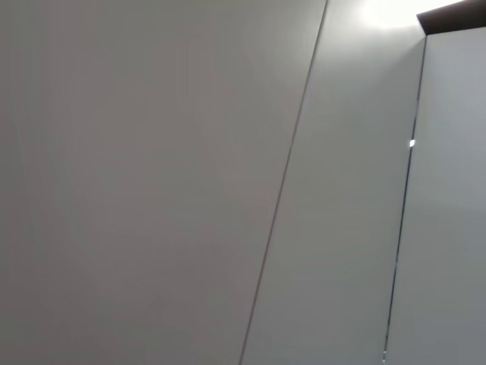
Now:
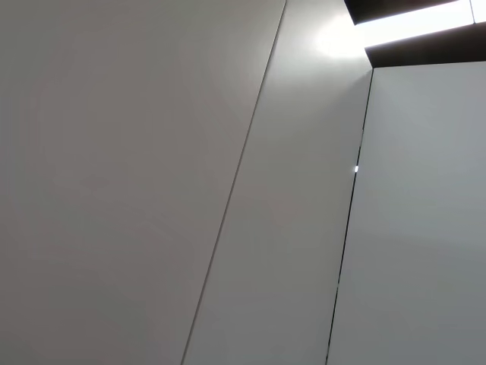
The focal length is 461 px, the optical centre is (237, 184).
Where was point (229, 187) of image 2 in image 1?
[283, 166]
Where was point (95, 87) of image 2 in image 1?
[153, 76]
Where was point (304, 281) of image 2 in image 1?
[360, 257]
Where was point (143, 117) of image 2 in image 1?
[198, 102]
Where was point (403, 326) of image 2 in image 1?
[466, 300]
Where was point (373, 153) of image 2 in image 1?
[429, 124]
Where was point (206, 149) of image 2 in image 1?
[258, 130]
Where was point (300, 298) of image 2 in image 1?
[357, 274]
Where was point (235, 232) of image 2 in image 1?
[290, 210]
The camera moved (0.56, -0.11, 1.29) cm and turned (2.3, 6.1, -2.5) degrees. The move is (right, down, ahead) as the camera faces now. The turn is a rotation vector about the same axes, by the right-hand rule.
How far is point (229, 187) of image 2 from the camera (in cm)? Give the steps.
Same point in image 1: (283, 166)
Lens distortion: small
Corrected for the turn = (283, 166) rotated by (-2.3, -6.1, 2.5) degrees = (234, 186)
Shift in x = 234 - 229 = 5 px, too small to triangulate
Depth by eye ≈ 58.0 cm
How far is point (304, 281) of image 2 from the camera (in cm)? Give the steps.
Same point in image 1: (360, 257)
Lens distortion: small
Corrected for the turn = (360, 257) rotated by (-2.3, -6.1, 2.5) degrees = (306, 278)
Shift in y = 278 - 281 = -3 px, too small to triangulate
Depth by eye ≈ 78.5 cm
